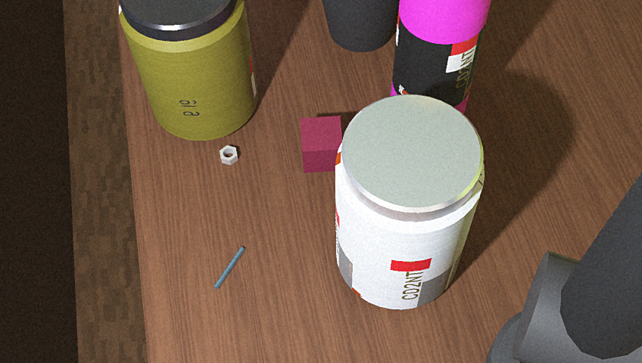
Question: Give me the range from the camera to the block at x=320, y=143.
1: 60.4 inches
2: 36.4 inches
3: 13.3 inches
4: 22.0 inches
Answer: 4

Question: What's the range from the camera to the nut at x=226, y=151?
1: 42.0 inches
2: 23.2 inches
Answer: 2

Question: Which object, the jar at x=405, y=198 or point x=11, y=48, has more distance to the camera?
1: the jar at x=405, y=198
2: point x=11, y=48
Answer: 2

Question: From where this photo was taken, how far away is point x=271, y=184?
1: 12.4 inches
2: 22.7 inches
Answer: 2

